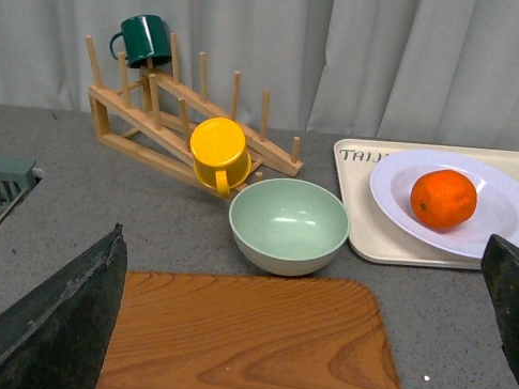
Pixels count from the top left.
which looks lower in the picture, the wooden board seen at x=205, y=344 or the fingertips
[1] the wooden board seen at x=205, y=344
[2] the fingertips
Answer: [1]
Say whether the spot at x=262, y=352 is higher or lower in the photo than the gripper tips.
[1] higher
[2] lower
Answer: [2]
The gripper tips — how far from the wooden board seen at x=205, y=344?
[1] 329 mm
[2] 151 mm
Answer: [1]
